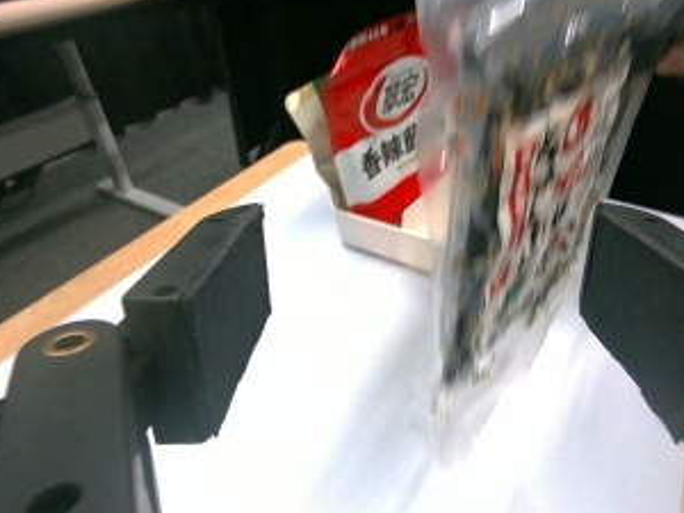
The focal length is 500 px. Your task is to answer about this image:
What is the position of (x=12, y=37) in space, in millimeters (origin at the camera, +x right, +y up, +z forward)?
(-717, 480, 1166)

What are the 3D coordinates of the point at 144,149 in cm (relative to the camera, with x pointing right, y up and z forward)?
(-87.6, 48.0, 232.4)

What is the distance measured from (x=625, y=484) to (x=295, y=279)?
32.6 cm

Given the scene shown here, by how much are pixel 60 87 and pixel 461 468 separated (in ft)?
6.576

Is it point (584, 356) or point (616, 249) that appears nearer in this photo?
point (616, 249)

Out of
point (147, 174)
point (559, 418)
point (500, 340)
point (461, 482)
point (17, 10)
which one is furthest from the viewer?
point (147, 174)

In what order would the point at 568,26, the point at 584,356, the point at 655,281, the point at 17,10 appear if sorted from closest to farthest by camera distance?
the point at 655,281 → the point at 568,26 → the point at 584,356 → the point at 17,10

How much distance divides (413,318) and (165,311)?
37.6cm

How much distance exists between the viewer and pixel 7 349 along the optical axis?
18.07 inches

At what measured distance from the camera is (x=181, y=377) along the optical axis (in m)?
0.079

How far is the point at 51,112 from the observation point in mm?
1708

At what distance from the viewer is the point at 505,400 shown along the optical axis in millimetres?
362

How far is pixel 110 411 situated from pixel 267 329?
38.7cm

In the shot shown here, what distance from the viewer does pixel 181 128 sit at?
248.7cm

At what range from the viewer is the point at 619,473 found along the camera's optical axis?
1.014 ft

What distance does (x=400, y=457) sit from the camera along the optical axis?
33.6 centimetres

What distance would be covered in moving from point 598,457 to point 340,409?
185 mm

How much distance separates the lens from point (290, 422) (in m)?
0.367

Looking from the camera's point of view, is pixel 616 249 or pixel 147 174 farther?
pixel 147 174

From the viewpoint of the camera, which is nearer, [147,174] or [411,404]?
[411,404]

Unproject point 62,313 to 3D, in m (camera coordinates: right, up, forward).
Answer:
(-0.259, -0.054, 0.490)

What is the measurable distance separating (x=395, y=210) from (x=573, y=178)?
0.296 m

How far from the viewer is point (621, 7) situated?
181 mm
